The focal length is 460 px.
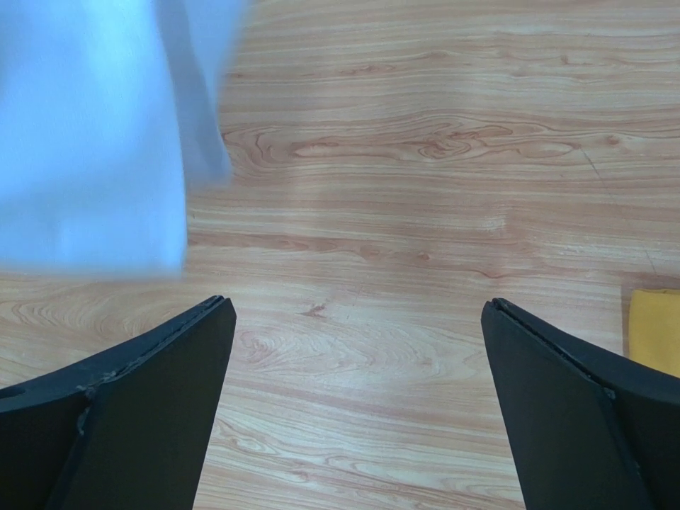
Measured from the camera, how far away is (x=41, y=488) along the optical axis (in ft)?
0.216

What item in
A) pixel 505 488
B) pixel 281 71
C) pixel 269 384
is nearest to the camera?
pixel 505 488

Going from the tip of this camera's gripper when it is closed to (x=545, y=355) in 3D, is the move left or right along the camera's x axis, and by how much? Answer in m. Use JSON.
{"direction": "right", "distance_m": 0.039}

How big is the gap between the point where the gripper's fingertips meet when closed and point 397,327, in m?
0.257

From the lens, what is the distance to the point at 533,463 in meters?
0.106

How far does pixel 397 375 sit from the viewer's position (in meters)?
0.392

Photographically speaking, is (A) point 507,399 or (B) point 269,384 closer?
(A) point 507,399

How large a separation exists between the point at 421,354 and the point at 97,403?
33.6cm

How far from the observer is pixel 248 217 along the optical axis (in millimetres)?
460

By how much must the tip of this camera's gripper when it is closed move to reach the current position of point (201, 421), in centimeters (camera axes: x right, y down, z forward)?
(-4.2, 2.8, -2.5)

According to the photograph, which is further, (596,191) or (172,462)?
(596,191)

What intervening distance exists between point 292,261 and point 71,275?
0.267m

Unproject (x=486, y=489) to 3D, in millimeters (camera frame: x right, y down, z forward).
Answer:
(117, 187, 358)

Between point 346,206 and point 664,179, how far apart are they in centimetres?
26.5

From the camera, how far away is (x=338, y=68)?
453mm

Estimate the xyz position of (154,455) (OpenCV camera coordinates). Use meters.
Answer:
(-0.039, 0.042, 0.097)

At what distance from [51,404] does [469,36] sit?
1.463ft

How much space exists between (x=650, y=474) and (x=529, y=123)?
14.86 inches

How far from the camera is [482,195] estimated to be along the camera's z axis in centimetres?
39.2

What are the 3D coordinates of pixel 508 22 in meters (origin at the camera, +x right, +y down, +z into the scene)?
(0.154, -0.212, 0.407)

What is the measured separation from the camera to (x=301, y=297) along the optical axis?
430 millimetres

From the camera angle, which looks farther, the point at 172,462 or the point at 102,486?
the point at 172,462

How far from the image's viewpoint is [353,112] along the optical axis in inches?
17.37

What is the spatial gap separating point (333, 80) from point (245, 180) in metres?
0.134

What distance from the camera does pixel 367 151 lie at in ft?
1.414

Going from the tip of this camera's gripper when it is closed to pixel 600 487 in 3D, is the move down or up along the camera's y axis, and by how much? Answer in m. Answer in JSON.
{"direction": "down", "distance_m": 0.023}

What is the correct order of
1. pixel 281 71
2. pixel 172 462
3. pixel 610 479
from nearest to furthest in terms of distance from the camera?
pixel 610 479 → pixel 172 462 → pixel 281 71
